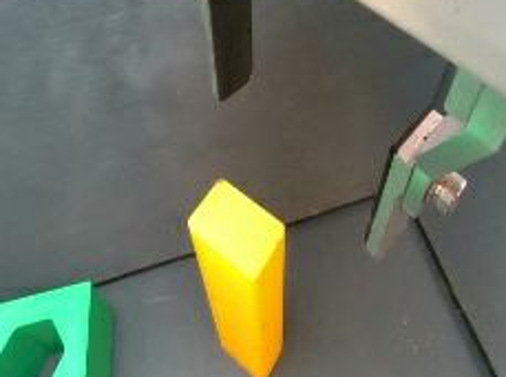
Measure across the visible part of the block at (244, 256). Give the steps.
True span ≈ 14.3 cm
Endpoints: (223, 180), (274, 363)
Apparent span = √((274 - 223)² + (363 - 180)²) = 190 px
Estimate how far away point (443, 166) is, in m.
0.096
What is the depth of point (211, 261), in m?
0.207
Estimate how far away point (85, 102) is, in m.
0.314
